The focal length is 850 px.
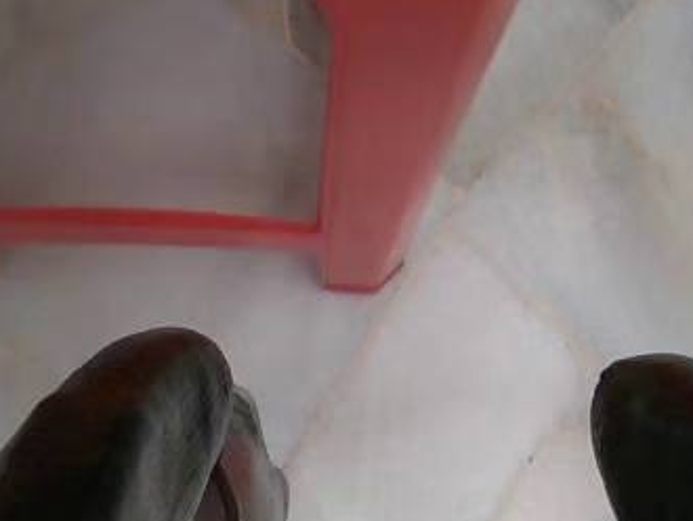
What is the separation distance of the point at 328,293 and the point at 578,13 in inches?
12.09

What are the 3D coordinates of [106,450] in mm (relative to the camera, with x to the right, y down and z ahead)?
(-21, 17, 73)

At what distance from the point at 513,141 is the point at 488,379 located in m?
0.187

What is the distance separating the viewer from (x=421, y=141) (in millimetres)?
357

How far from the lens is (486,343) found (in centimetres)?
63.6

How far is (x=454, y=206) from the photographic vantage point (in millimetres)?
651

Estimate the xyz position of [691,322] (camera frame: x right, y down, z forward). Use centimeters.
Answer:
(27.4, 4.9, 66.6)

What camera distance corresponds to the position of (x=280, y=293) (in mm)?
619

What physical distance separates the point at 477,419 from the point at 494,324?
0.239 ft

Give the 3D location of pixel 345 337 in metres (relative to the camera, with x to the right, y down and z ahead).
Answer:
(-0.002, 0.057, 0.621)

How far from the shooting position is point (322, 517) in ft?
1.959

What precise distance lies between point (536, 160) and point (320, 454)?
0.283 meters

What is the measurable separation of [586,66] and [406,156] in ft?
1.227

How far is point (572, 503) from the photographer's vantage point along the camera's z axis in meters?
0.625

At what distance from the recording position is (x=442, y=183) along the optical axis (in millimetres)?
651

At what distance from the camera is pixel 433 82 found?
0.994 ft

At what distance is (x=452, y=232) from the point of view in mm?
647

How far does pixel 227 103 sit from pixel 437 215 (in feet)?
0.581
